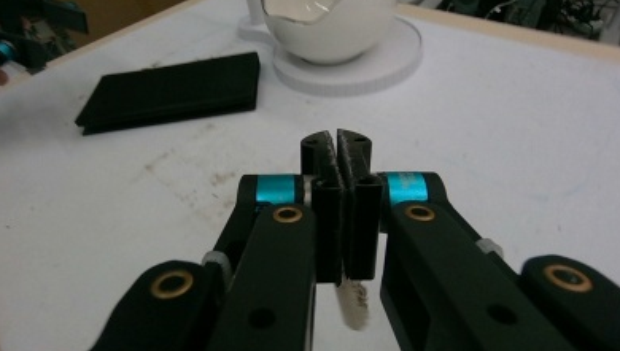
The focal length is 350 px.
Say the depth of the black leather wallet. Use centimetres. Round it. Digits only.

36

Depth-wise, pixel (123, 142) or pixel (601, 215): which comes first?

pixel (601, 215)

